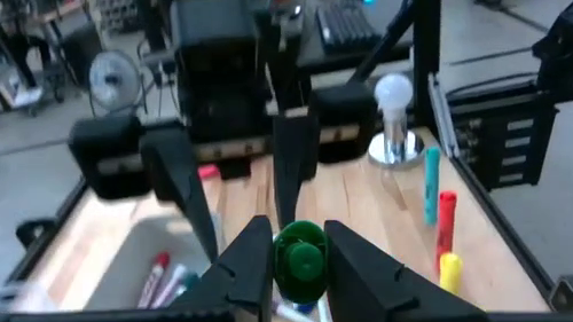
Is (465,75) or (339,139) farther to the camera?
(465,75)

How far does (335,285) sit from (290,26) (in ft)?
3.185

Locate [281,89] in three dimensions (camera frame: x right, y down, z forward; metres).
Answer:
(-0.016, -0.197, 1.039)

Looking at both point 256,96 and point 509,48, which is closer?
point 256,96

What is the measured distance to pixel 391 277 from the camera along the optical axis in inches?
2.79

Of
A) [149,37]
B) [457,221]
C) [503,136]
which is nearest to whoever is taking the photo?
[457,221]

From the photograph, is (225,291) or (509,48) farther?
(509,48)

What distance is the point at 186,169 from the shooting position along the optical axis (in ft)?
0.677

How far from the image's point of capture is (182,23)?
193 millimetres

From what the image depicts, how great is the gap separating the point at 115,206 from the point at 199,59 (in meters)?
0.604

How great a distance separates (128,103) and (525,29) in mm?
3378

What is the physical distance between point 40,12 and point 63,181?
234.0cm

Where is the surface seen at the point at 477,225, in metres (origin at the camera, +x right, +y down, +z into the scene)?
(0.255, 0.086, 0.505)

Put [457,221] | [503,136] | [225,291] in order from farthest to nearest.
[503,136]
[457,221]
[225,291]

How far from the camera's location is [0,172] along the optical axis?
297.1 centimetres

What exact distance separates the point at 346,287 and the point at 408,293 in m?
0.017

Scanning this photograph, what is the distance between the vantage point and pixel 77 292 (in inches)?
21.20

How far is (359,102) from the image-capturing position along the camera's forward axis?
0.228 metres

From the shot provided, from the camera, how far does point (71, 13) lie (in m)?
4.121

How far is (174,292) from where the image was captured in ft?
1.611

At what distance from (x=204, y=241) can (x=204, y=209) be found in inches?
0.70

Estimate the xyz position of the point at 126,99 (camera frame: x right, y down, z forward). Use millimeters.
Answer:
(-1512, -584, 3444)

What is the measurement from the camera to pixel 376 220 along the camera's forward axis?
0.551 m
